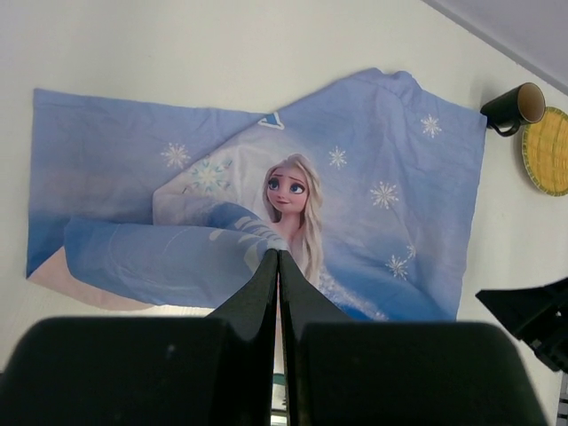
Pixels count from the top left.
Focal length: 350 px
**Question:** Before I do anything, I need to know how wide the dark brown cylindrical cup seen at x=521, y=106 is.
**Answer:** 6.0 centimeters.

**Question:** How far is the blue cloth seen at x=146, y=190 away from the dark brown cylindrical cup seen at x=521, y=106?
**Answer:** 59.5 centimeters.

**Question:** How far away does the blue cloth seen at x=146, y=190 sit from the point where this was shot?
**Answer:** 42.4 centimeters.

